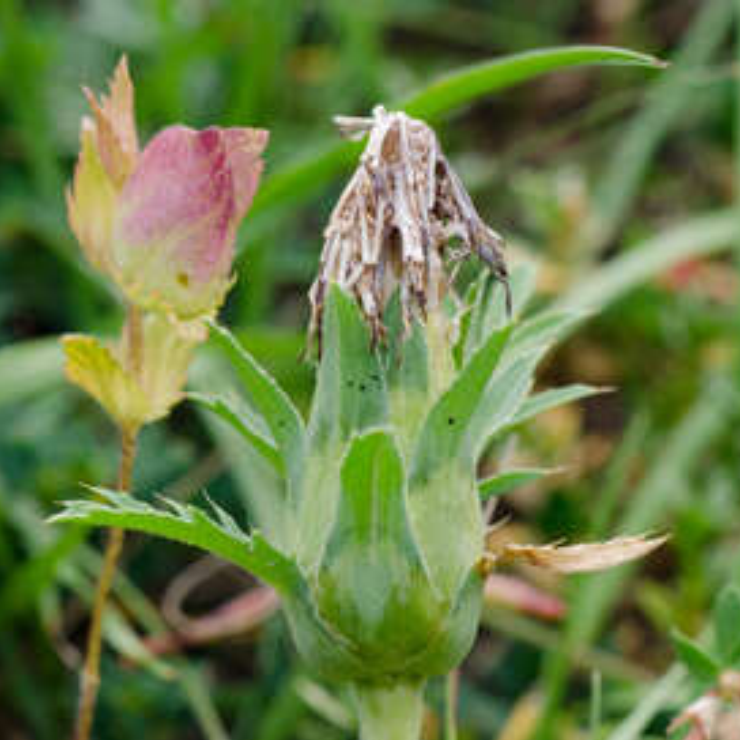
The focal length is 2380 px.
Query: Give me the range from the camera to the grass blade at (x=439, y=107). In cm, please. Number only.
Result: 19.0
